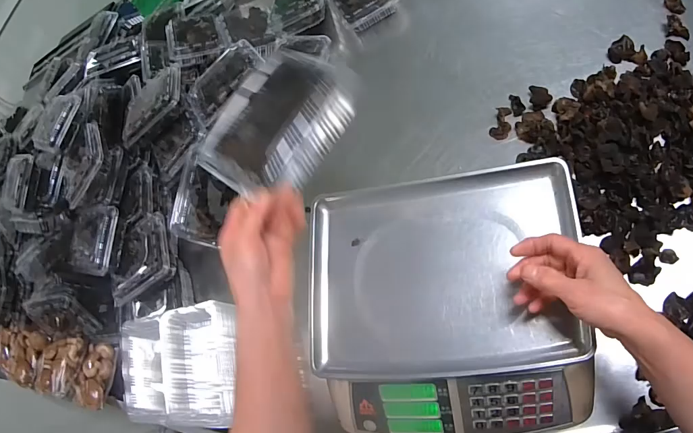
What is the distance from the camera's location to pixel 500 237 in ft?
1.54

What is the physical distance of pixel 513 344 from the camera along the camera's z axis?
428 mm

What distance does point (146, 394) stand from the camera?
1.951ft

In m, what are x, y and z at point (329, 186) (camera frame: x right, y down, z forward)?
(-0.029, -0.050, 0.697)

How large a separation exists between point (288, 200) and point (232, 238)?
0.07 meters

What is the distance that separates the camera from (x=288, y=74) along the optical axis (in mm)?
470

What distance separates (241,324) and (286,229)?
0.361ft

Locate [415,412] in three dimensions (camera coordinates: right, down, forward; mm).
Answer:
(82, 261, 498)

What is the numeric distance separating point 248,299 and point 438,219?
258 mm

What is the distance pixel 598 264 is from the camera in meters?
0.31

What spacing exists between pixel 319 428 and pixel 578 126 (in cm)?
66.9

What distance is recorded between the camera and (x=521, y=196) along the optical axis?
475mm

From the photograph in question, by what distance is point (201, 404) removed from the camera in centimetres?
54.9

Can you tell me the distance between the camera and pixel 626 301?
287mm

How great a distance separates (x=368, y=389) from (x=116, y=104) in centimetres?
81.4

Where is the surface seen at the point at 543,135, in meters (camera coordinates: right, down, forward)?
(0.301, -0.121, 0.581)

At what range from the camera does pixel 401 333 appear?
1.590ft
